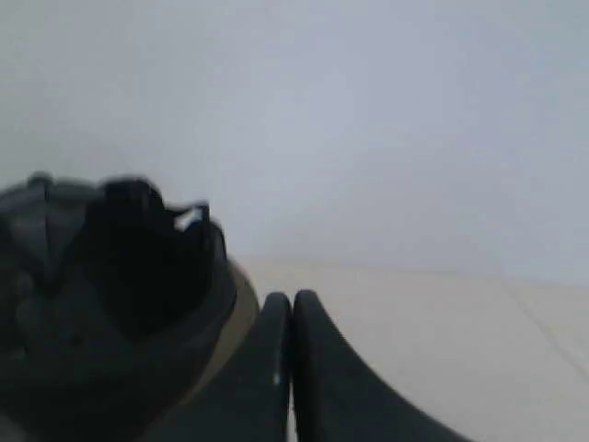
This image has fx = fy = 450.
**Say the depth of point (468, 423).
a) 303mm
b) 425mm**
b

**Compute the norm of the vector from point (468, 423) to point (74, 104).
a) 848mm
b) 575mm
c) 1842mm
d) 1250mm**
b

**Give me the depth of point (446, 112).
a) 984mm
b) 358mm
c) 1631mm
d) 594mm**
d

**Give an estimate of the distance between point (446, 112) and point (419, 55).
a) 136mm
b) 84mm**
b

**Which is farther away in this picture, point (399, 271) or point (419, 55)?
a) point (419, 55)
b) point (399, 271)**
b

